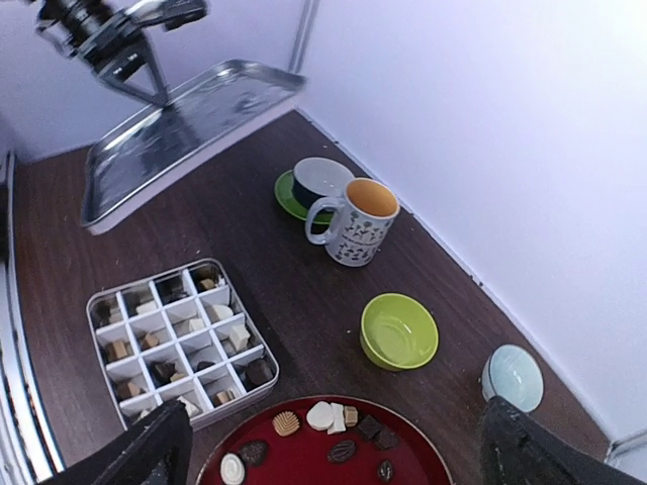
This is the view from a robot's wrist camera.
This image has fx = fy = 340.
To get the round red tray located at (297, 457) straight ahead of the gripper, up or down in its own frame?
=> down
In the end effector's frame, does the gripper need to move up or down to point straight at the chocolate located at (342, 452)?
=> down
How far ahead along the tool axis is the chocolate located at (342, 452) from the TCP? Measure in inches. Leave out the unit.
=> 6
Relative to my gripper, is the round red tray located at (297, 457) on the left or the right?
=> left
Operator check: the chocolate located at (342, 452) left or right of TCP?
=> right
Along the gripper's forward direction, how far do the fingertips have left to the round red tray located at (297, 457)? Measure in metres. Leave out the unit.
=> 0.15
